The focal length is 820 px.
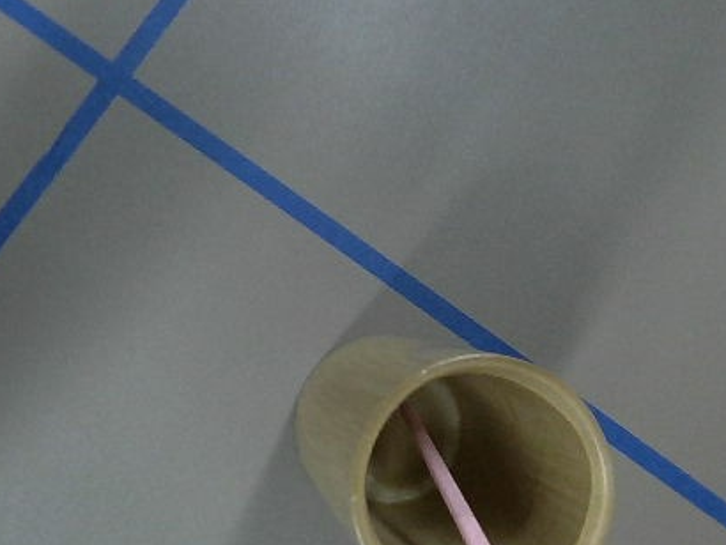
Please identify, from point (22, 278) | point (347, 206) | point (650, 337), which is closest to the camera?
point (22, 278)

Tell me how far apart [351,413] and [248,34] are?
0.19m

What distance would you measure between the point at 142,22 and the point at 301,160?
9.4 cm

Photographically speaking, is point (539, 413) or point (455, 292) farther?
point (455, 292)

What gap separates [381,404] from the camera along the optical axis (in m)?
0.25

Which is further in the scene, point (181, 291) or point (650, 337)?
point (650, 337)

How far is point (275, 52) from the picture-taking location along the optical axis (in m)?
0.37

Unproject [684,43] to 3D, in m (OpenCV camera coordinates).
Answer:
(0.155, -0.111, 0.411)

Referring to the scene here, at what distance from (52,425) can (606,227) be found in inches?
10.67

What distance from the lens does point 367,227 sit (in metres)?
0.38

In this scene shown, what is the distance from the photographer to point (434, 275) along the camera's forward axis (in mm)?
383

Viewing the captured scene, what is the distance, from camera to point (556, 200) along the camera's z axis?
0.40 meters

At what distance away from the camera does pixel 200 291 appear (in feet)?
1.19

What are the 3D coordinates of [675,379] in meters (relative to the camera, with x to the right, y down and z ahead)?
(0.149, 0.051, 0.405)

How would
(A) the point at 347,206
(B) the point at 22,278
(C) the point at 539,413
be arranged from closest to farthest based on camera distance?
(C) the point at 539,413, (B) the point at 22,278, (A) the point at 347,206

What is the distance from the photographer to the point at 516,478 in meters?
0.31

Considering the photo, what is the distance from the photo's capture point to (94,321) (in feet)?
1.16

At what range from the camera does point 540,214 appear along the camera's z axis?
1.293 feet

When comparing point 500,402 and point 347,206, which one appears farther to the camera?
point 347,206

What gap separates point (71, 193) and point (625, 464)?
0.937 feet

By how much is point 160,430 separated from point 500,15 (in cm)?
24.8

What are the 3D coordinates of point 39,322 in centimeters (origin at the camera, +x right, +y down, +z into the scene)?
(-14.1, 2.2, 34.8)

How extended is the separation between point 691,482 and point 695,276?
9.8 centimetres
